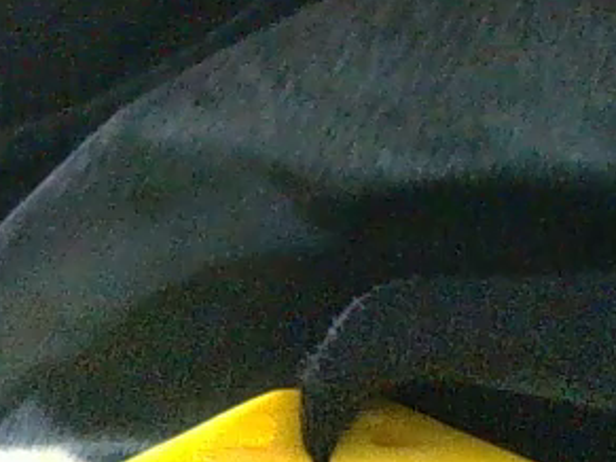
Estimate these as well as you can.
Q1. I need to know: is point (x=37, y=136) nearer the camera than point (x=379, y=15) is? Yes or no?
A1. no

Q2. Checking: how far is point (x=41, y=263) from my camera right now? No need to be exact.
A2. 9 cm

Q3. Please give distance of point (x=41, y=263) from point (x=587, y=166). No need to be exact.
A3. 6 cm

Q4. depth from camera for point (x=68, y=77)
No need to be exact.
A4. 10 cm

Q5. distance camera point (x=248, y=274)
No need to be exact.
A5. 9 cm

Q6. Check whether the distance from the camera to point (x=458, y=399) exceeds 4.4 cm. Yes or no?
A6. yes

